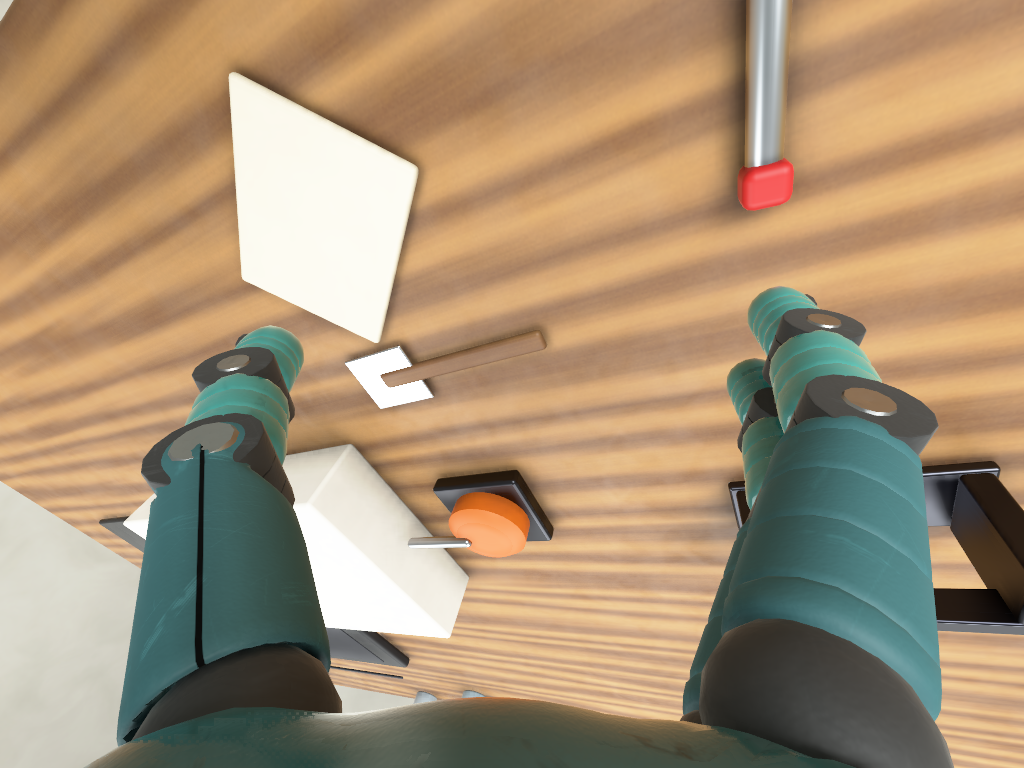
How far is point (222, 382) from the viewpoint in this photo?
97mm

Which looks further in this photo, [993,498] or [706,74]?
[993,498]

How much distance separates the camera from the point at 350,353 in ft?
1.312

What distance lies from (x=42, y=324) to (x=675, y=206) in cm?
69.3

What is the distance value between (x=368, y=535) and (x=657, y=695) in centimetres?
65.3

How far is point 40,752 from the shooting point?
2.657 m

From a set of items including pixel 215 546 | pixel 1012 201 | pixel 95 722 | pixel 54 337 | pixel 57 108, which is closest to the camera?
pixel 215 546

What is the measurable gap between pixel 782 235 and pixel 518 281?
0.554 feet

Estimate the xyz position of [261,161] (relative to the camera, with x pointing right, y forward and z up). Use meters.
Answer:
(-0.174, 0.291, 0.155)

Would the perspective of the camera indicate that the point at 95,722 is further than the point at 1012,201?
Yes

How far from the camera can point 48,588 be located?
2.819 m

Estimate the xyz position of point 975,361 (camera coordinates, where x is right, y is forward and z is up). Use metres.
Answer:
(0.299, 0.270, 0.015)

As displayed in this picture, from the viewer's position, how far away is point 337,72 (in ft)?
0.828

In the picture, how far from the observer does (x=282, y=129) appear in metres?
0.274

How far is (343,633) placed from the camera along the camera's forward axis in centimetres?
90.4

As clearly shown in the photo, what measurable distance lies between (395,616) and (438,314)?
0.444 m

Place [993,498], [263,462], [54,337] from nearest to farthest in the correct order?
1. [263,462]
2. [993,498]
3. [54,337]

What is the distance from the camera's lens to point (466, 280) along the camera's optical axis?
0.321 meters

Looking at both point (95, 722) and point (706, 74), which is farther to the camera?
point (95, 722)

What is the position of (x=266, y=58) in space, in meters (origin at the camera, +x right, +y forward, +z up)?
(-0.151, 0.257, 0.200)

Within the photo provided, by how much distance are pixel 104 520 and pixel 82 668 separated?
338.0cm

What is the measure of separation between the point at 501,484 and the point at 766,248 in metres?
0.313

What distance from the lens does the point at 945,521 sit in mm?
345
